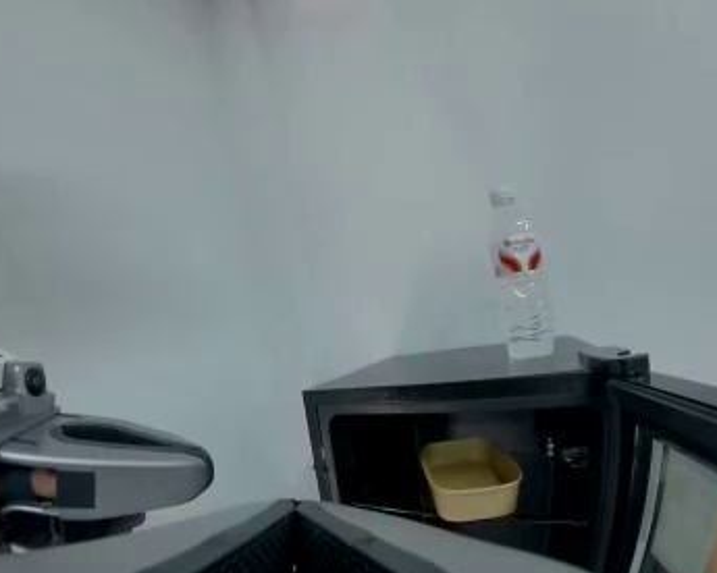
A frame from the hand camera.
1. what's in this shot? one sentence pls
A clear bottle stands on a boxy dark appliance that has a tub in it, with gripper parts along the left and bottom edges and a pale backdrop behind.
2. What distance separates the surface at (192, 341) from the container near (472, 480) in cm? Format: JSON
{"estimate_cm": 60.4}
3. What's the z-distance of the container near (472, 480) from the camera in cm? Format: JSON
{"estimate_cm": 38.8}
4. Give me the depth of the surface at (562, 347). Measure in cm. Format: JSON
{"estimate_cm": 42.4}
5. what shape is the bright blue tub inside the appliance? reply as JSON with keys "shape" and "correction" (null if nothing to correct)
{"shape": "rectangular with rounded corners", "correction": "the tub is tan-yellow, not bright blue"}
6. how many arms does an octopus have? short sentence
An octopus has eight arms.
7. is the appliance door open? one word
Yes
